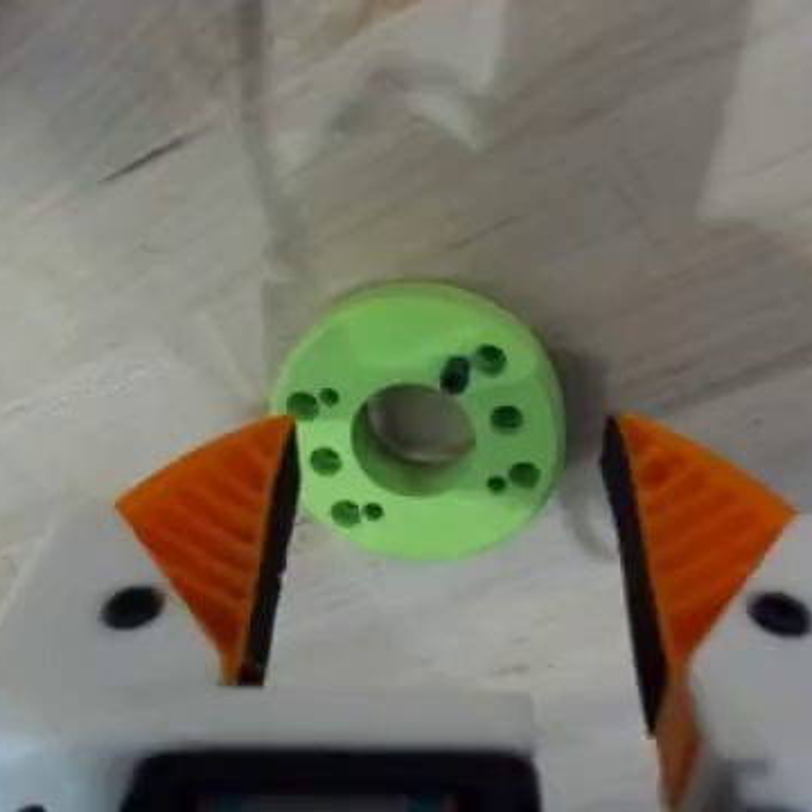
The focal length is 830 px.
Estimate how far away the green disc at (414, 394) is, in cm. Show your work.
True size ≈ 8.8 cm
Edge pixels: (379, 287), (466, 553)
Apparent size = √((466 − 379)² + (553 − 287)²) = 280 px
Distance = focal length × true size / apparent size = 830 × 8.8 / 280 = 26.1 cm
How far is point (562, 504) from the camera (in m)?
0.272
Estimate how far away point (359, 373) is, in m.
0.239
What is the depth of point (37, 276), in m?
0.260
